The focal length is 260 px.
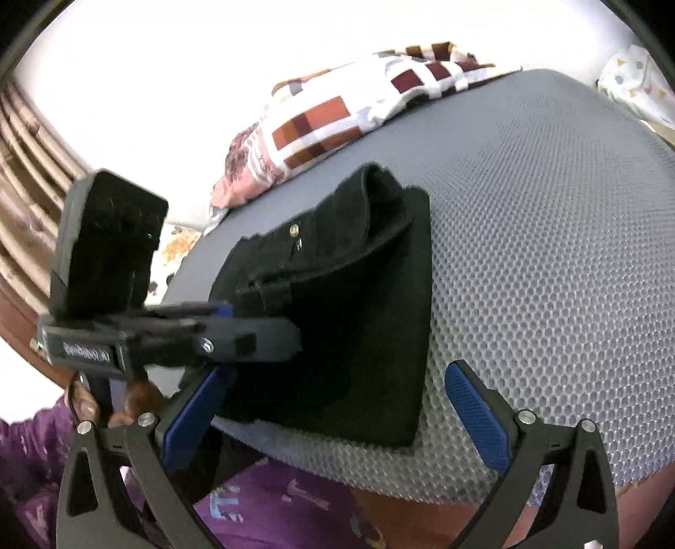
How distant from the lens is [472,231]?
0.167 m

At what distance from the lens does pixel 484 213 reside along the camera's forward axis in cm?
16.9

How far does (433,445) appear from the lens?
0.357 ft

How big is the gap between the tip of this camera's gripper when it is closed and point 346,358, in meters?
0.030

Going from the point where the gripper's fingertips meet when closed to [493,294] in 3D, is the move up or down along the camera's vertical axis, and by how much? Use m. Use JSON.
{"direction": "up", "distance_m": 0.031}

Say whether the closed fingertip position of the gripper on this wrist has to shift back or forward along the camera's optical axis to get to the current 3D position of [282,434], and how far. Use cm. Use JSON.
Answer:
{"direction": "forward", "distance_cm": 3.7}

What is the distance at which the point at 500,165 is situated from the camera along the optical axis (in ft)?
0.590

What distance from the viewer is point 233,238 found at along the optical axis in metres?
0.520

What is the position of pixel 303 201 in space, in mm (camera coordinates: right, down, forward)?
(-49, -129, 386)

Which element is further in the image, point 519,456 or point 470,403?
point 470,403

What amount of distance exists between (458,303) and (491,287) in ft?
0.077

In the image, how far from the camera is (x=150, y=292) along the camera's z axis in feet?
2.379

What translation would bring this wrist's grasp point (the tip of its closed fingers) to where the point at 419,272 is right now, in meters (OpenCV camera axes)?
(0.054, -0.044, 0.035)

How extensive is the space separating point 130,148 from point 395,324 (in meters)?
1.118

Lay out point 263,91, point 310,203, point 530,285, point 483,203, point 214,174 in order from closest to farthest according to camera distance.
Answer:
point 530,285 < point 483,203 < point 310,203 < point 263,91 < point 214,174

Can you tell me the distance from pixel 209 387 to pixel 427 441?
109mm

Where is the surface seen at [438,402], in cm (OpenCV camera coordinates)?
(5.5, 6.3, 12.1)

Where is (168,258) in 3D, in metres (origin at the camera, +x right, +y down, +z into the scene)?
(-0.616, -0.098, 0.813)

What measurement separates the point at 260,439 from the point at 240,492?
0.058 m

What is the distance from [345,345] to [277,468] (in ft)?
0.400

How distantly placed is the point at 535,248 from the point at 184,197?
3.496 feet

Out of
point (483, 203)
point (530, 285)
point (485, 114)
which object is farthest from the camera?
point (485, 114)

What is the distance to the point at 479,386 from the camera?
8.1 cm

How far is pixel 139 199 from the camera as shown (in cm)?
11.3

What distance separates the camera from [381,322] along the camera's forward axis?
157 mm

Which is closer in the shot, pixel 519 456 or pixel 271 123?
pixel 519 456

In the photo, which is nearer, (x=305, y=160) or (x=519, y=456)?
(x=519, y=456)
